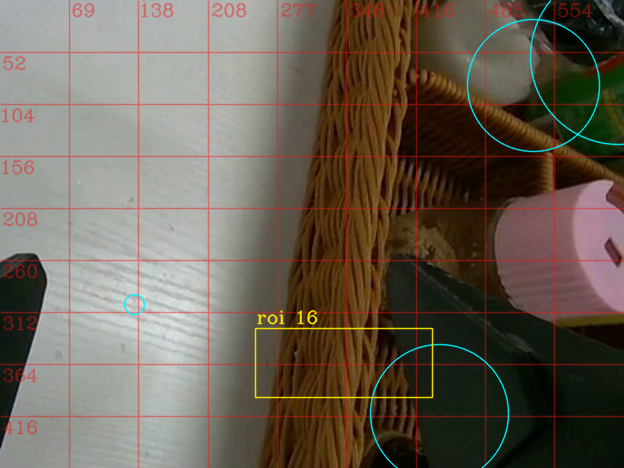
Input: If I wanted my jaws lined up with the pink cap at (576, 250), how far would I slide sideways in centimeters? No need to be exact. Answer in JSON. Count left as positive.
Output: {"left_cm": -12}
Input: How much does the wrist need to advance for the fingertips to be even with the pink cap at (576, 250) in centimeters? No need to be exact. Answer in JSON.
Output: {"answer_cm": 3}
